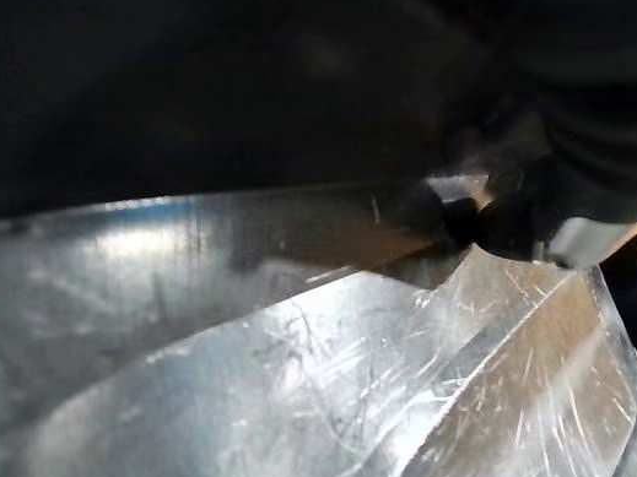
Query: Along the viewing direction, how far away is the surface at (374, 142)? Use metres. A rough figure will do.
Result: Approximately 0.11 m.
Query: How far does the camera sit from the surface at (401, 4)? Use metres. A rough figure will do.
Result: Approximately 0.06 m.
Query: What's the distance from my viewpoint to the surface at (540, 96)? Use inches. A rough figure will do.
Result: Approximately 3 in.
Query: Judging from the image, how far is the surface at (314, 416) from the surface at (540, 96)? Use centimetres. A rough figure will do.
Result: Approximately 10 cm.
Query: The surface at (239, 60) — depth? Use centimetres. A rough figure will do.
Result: Approximately 8 cm.
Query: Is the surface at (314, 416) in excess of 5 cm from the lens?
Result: Yep.
